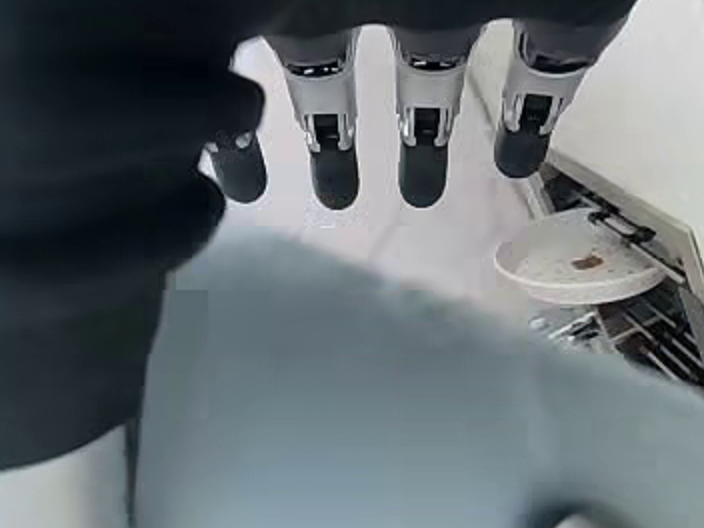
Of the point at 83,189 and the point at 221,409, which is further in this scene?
the point at 221,409

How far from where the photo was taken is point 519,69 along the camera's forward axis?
13.2 cm

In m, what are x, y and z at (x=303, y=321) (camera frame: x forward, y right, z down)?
(0.130, -0.010, 0.012)

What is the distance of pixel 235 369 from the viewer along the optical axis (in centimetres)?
12.1

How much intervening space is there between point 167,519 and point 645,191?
1.674 ft

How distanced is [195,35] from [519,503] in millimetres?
106

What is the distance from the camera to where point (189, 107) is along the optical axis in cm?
5.9

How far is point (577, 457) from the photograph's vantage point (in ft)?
0.42

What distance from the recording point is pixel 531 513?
12.3cm

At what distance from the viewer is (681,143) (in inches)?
16.35

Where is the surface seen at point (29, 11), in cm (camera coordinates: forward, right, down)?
(4.6, -2.3, -1.8)

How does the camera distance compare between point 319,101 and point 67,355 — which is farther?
point 319,101

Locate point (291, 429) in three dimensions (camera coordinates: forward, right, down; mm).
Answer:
(119, -12, 32)

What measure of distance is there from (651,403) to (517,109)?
7.3 centimetres

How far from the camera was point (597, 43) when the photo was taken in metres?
0.11

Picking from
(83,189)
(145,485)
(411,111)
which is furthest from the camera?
(411,111)

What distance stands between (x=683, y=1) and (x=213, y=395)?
13.20 inches

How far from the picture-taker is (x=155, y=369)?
11.7 centimetres

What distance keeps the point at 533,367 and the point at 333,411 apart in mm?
46

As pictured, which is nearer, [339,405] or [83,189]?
[83,189]

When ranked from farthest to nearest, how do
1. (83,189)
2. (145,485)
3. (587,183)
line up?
(587,183) > (145,485) > (83,189)

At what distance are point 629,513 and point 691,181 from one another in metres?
0.36

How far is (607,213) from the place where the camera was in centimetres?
62.5
